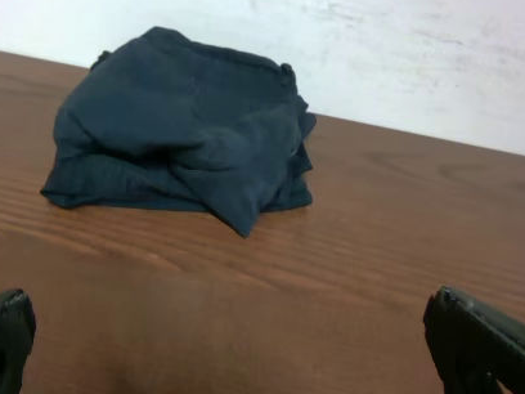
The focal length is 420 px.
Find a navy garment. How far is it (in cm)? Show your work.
Position in the image: (184, 122)
Edges: (59, 109), (302, 147)
Apparent span = √((302 − 59)² + (147 − 109)²) = 246 px
Actual span ≈ 22.2 cm
Distance = focal length × actual span ÷ apparent span = 420 × 22.2 ÷ 246 = 37.9 cm
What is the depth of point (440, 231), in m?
0.421
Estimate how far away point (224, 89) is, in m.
0.460
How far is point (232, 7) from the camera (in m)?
0.548
